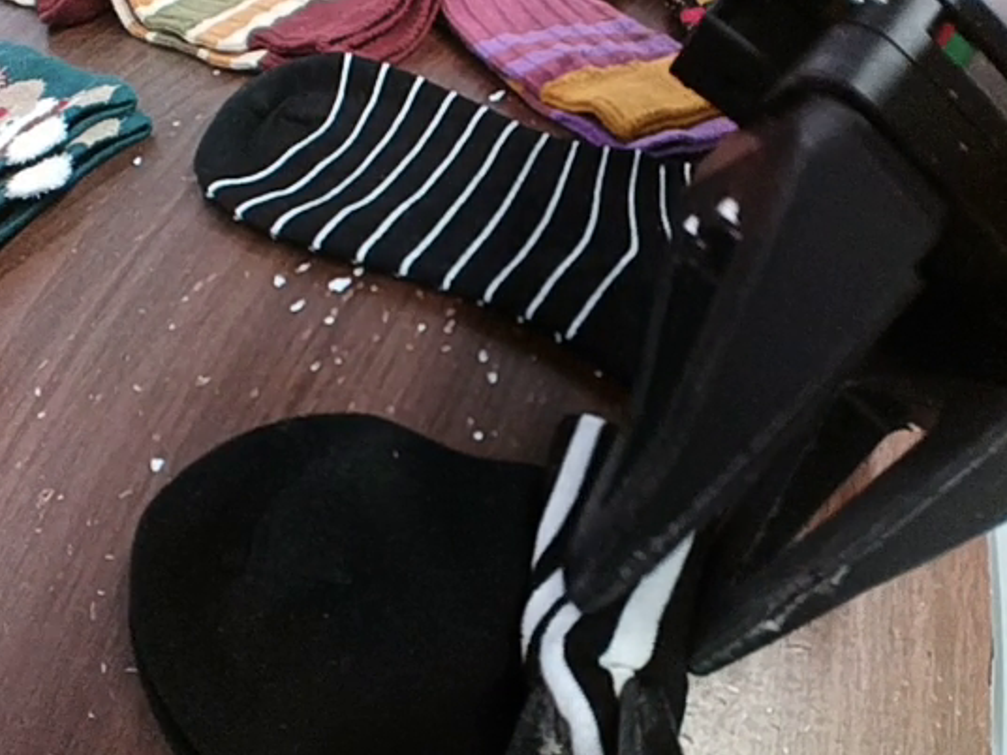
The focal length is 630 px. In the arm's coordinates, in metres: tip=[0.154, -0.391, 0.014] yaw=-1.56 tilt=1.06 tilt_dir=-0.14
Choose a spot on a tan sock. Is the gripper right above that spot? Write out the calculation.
Tan sock: at (635, 98)
Where the gripper would land: (577, 719)
Offset right in the picture ≈ 0.014 m
Offset up in the picture ≈ 0.185 m
Picture right, in the arm's axes = (cos(yaw), sin(yaw)) = (cos(-1.56), sin(-1.56)) = (0.011, -1.000)
Picture up, in the arm's axes = (-sin(yaw), cos(yaw)) = (1.000, 0.011)
Move = offset right · picture right + offset up · picture up = 0.014 · (0.011, -1.000) + 0.185 · (1.000, 0.011) = (0.185, -0.012) m
Goal = tip + move = (0.154, -0.391) + (0.185, -0.012) = (0.339, -0.403) m
Length of the move = √(0.185² + (-0.012)²) = 0.185 m
Lined up (within 0.02 m)? 0.185 ≥ 0.02, so no
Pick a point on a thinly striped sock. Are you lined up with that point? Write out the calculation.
Thinly striped sock: at (348, 156)
Where the gripper would land: (577, 719)
Offset right in the picture ≈ -0.071 m
Offset up in the picture ≈ 0.137 m
Picture right, in the arm's axes = (cos(yaw), sin(yaw)) = (cos(-1.56), sin(-1.56)) = (0.011, -1.000)
Picture up, in the arm's axes = (-sin(yaw), cos(yaw)) = (1.000, 0.011)
Move = offset right · picture right + offset up · picture up = -0.071 · (0.011, -1.000) + 0.137 · (1.000, 0.011) = (0.136, 0.073) m
Goal = tip + move = (0.154, -0.391) + (0.136, 0.073) = (0.290, -0.318) m
Length of the move = √(0.136² + 0.073²) = 0.154 m
Lined up (within 0.02 m)? 0.154 ≥ 0.02, so no
